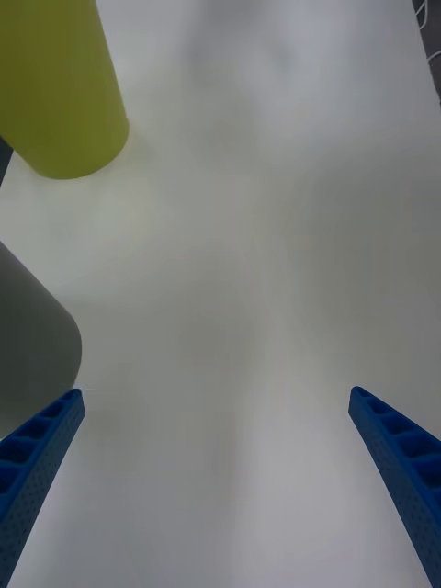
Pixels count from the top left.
the green bin at (60, 92) distance from viewpoint (centimetres): 38.2
the surface at (58, 312) depth from viewpoint (centimetres): 35.2
the green bin at (60, 92) ↔ the surface at (265, 273) distance (centimetres): 29.6
